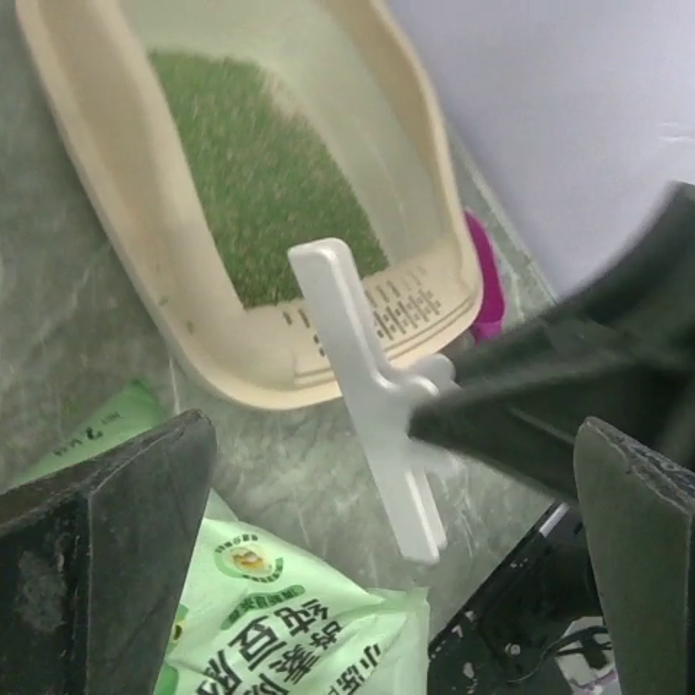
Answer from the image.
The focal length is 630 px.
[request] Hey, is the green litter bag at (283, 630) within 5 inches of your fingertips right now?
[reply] no
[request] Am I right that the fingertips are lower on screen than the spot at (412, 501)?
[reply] no
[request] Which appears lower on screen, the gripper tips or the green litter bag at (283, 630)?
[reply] the green litter bag at (283, 630)
